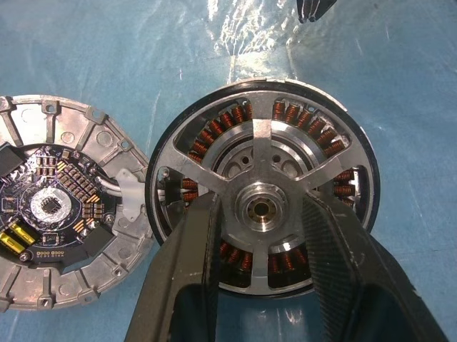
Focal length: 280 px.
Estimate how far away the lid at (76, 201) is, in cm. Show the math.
Real size ≈ 9.1 cm
Endpoints: (76, 102), (76, 303)
Size in the image = 303 - 102 = 201 px
Distance = focal length × real size / size in the image = 280 × 9.1 / 201 = 12.7 cm
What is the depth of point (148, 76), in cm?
24.7
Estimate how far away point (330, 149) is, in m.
0.108
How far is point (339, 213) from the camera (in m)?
0.078
